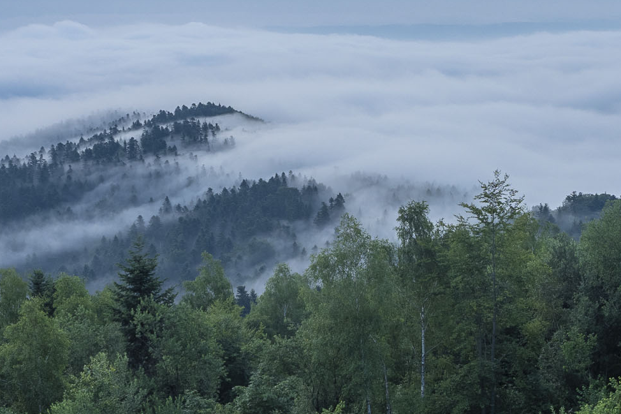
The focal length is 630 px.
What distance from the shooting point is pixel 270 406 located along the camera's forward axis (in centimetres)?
3465

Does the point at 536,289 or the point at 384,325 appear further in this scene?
the point at 536,289

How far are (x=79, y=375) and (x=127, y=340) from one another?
4.22 metres

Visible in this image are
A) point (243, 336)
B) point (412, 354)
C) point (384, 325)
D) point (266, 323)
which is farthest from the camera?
point (266, 323)

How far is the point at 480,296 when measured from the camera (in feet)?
114

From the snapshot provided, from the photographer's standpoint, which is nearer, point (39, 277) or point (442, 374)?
point (442, 374)

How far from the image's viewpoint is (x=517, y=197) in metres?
33.8

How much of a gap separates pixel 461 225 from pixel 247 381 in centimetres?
2522

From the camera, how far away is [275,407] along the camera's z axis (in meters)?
34.3

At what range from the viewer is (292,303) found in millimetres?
68643

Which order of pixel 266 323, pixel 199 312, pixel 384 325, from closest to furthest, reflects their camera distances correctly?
1. pixel 384 325
2. pixel 199 312
3. pixel 266 323

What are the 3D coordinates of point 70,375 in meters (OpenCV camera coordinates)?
(-14.76, 10.57, 40.23)

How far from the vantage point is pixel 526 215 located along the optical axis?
35.1 m

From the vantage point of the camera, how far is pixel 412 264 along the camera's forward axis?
3433 cm

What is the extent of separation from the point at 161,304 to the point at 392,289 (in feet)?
60.6

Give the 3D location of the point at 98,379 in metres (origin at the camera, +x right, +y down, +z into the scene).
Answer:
(-10.41, 8.67, 31.99)

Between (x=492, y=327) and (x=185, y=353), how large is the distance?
64.8 ft

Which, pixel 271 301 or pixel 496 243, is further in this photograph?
pixel 271 301

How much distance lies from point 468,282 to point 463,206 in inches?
169

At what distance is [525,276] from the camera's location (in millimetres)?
35563

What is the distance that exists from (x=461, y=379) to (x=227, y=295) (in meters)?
45.2

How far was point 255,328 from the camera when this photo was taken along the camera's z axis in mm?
68113

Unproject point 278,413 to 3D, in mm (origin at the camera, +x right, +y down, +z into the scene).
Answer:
(-1620, 10781, 32483)
